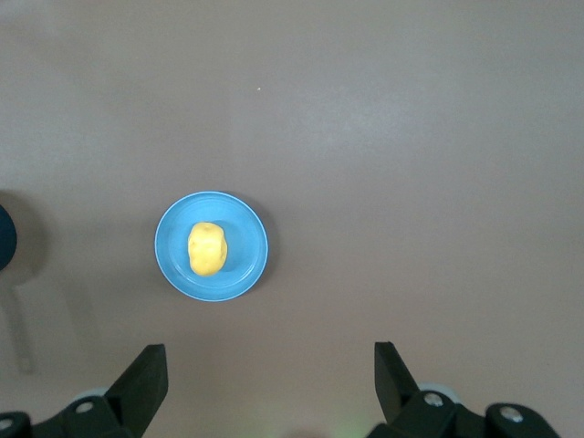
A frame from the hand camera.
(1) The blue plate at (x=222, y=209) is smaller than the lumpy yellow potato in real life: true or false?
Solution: false
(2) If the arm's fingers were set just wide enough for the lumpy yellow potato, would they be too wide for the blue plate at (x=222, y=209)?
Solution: no
